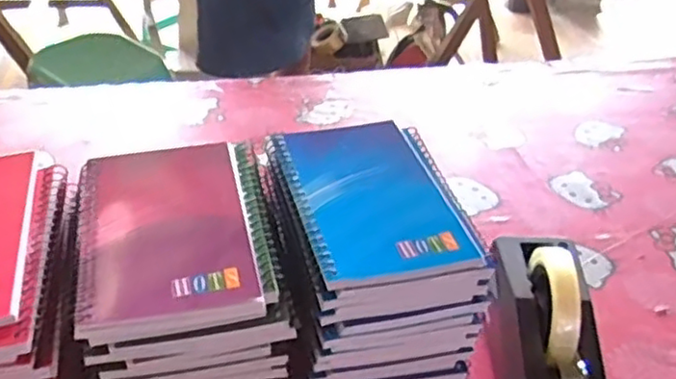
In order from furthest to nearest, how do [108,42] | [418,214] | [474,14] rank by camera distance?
[474,14] → [108,42] → [418,214]

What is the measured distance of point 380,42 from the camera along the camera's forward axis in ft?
7.66

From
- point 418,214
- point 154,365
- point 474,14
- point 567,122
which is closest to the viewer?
point 154,365

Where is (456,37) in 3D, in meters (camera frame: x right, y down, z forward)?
(0.419, -0.535, 2.371)

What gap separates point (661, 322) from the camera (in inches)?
27.03

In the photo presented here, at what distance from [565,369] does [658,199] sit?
42.0 centimetres

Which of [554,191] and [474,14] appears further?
[474,14]

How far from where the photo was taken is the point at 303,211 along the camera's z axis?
1.167 ft

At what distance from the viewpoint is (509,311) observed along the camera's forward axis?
0.58 meters

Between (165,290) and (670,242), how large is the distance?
669mm

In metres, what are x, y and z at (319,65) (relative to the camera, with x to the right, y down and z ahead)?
(-0.065, -0.426, 2.317)

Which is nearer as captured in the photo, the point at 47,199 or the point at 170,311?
the point at 170,311

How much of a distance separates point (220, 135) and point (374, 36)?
1.48m

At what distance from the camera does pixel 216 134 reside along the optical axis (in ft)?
3.10

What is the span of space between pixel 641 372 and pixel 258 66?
51.41 inches

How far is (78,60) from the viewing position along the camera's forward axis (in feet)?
5.70

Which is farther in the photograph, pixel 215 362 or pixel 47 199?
pixel 47 199

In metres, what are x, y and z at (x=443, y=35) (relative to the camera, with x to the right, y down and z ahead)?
(0.397, -0.582, 2.534)

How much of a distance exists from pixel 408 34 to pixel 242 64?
0.83m

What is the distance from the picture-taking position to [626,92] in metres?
1.09

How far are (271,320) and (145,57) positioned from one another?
5.159 ft

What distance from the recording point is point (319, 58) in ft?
7.62

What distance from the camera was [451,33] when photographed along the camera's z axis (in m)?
2.40
